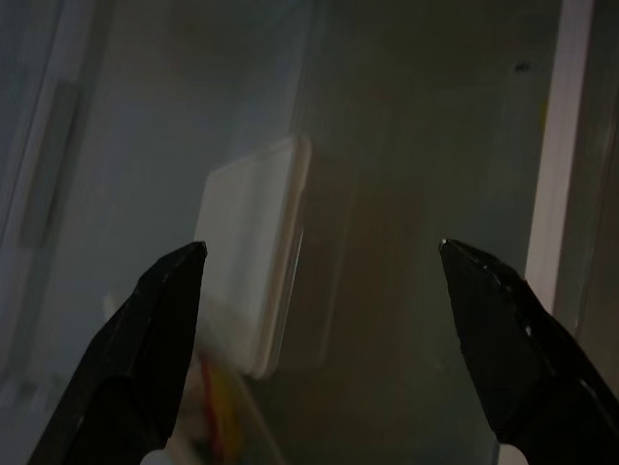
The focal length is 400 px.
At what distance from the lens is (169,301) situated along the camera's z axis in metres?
0.08

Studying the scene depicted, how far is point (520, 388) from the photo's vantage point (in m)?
0.07

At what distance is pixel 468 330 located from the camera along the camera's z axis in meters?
0.09

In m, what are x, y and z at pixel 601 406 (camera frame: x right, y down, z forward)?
(0.044, 0.026, 0.059)

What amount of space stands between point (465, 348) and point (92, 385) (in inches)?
2.94

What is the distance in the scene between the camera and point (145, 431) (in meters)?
0.07

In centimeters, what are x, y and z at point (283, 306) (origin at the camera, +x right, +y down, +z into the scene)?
(-1.6, 4.7, 25.0)

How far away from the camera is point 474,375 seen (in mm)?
85

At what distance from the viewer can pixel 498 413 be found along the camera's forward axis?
0.08 m

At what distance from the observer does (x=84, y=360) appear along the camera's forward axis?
0.223ft

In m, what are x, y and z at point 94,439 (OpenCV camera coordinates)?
(-0.033, 0.031, 0.060)

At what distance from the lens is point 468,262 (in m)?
0.09

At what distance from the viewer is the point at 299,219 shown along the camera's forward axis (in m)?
0.26
